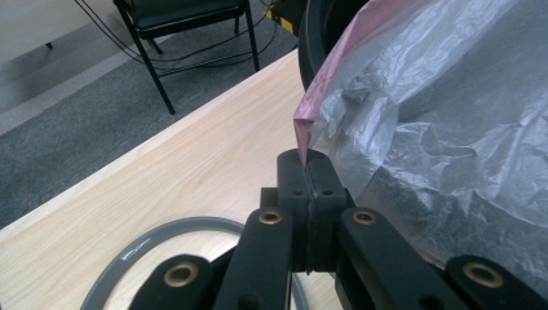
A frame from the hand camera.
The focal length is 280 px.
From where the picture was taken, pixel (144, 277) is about 33.7 centimeters away.
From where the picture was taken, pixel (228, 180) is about 39.5 centimeters away.
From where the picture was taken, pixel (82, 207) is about 38.2 centimeters away.
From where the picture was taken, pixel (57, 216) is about 37.7 centimeters away.
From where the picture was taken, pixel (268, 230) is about 6.7 centimeters away.
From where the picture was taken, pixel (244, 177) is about 39.6 centimeters away.
